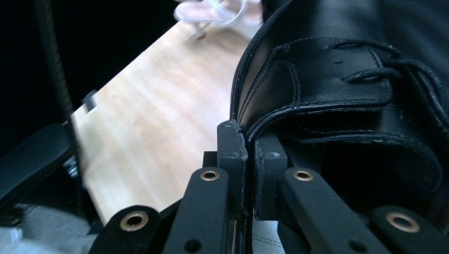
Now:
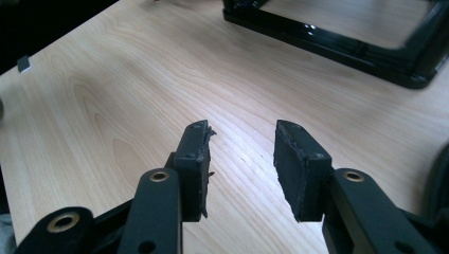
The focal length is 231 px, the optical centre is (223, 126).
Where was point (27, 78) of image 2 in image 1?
[96, 119]
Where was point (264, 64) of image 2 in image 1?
hidden
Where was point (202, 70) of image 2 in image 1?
hidden
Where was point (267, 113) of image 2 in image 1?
hidden
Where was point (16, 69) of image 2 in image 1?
[83, 109]
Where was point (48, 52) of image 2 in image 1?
[108, 91]
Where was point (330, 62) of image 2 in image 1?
hidden
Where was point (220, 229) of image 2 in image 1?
out of view
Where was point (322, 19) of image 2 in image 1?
hidden
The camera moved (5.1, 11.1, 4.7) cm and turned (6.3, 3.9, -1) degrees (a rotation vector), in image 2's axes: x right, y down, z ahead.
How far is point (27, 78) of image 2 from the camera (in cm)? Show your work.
Same point in image 1: (96, 119)
Lens distortion: small
With the camera's turn undone = (96, 119) rotated by (-6.3, -3.9, 1) degrees = (74, 142)
Disparity in y = 142 - 78 = 64 px
Pixels from centre = 142 - 126 = 16 px
Depth = (focal length * move down - pixels from centre * move ahead) / disparity = (231 * 11.1 - 16 * 4.7) / 64 = (2564.1 - 75.2) / 64 = 2488.9 / 64 = 38.9 cm
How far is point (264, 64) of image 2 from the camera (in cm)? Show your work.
Same point in image 1: hidden, so can't triangulate
Estimated depth ≈ 27.5 cm
